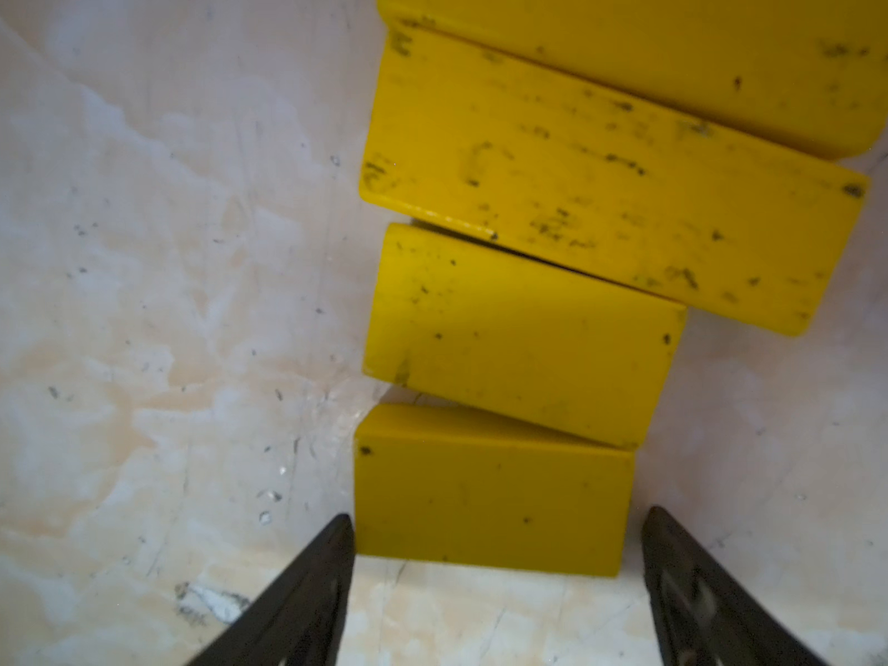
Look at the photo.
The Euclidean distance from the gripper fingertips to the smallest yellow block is 0.8 in.
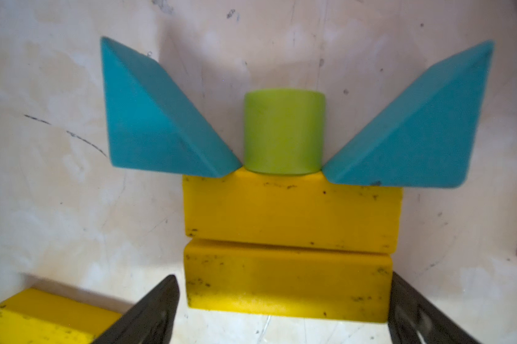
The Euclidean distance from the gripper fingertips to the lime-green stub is 2.6 in.
